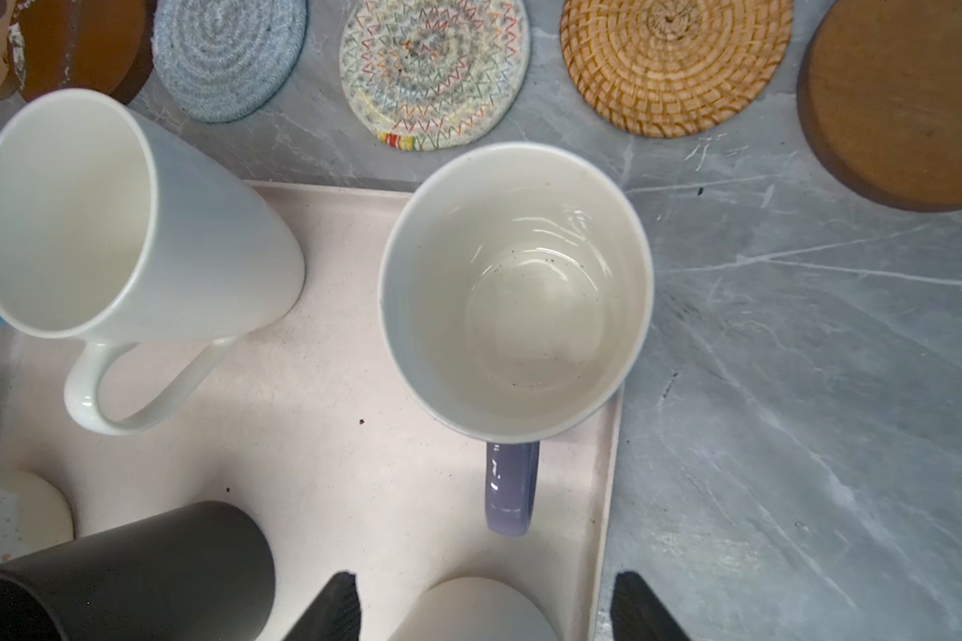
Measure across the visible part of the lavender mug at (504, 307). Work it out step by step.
Physical size ≈ 8.7 cm
Endpoints: (434, 417), (595, 167)
Size in pixels = √((595 − 434)² + (417 − 167)²) = 297 px
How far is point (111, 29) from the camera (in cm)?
27.7
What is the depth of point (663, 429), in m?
0.210
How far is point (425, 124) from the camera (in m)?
0.238
